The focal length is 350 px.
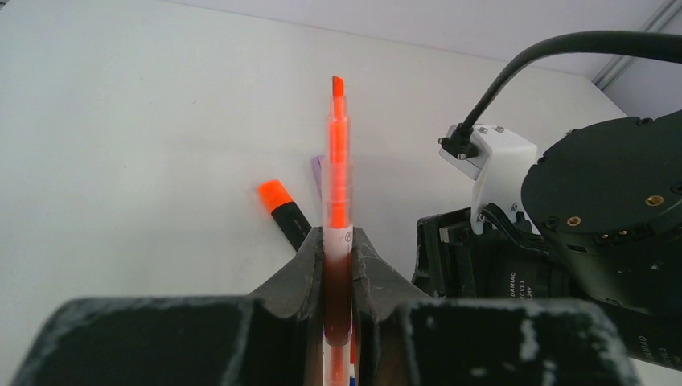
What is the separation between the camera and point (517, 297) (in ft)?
0.641

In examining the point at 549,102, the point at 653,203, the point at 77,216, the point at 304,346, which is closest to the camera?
the point at 304,346

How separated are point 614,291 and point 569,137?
62mm

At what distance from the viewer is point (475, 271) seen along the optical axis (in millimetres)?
209

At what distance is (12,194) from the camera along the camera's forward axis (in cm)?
29.4

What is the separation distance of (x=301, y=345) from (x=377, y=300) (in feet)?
0.064

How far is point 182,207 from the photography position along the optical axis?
0.328 meters

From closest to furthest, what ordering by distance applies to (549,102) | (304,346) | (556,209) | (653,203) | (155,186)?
(304,346), (653,203), (556,209), (155,186), (549,102)

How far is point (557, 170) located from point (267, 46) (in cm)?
51.3

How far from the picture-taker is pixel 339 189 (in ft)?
0.326

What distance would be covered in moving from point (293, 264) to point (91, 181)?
0.314m

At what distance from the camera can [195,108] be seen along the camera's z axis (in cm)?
41.9

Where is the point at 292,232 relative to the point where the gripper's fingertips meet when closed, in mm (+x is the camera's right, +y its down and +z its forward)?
(-46, 18, 179)

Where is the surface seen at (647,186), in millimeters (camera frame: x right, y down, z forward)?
(98, -2, 110)

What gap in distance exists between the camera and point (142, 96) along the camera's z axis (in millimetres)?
408

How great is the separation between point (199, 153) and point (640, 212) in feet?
1.214

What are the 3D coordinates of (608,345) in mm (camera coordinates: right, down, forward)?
(25, 14, 32)

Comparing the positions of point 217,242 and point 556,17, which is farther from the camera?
point 556,17

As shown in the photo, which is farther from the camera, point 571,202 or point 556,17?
point 556,17

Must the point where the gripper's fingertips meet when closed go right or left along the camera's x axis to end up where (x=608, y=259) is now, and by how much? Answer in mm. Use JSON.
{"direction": "right", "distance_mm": 94}

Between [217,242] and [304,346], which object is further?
[217,242]

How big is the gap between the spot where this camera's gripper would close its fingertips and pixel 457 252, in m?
0.100

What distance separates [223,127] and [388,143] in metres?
0.213

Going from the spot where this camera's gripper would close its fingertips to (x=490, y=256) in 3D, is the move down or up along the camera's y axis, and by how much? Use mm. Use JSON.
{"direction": "down", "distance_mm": 21}

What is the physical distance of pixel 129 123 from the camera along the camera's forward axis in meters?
0.377

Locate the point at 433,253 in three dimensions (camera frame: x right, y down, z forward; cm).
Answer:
(5.8, 3.8, 22.2)

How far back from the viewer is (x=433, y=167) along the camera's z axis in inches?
18.18
